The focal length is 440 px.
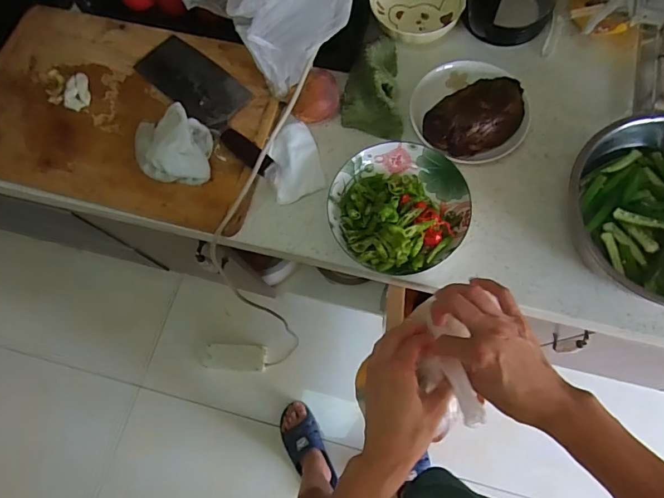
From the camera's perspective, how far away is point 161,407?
135.7 cm

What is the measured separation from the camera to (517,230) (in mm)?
617

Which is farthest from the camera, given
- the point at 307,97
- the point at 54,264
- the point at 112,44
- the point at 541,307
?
the point at 54,264

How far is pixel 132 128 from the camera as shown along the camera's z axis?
2.230 ft

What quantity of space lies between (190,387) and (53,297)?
664 mm

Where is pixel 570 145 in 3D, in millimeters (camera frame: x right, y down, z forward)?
(361, -157, 642)

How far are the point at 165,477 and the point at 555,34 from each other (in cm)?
147.3

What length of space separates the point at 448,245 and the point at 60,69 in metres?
0.661

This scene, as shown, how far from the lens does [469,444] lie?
1294mm

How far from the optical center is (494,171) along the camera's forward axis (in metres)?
0.640

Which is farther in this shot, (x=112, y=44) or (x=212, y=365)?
(x=212, y=365)

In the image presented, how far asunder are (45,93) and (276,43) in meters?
0.383

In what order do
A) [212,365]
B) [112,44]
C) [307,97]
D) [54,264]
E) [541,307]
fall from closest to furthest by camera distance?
[541,307]
[307,97]
[112,44]
[212,365]
[54,264]

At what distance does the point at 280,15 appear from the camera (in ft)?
1.789

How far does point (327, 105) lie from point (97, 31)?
1.324 feet

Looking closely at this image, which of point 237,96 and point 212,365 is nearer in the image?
point 237,96

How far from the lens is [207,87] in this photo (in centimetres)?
68.6

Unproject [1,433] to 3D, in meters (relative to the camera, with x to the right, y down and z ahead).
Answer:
(-1.105, 0.621, 1.531)

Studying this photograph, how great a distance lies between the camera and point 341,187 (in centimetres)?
63.7

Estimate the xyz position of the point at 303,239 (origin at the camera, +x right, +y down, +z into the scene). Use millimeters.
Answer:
(-41, -14, 647)

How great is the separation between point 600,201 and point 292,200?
16.87 inches

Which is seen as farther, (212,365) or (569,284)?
(212,365)

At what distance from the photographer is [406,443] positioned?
375 mm
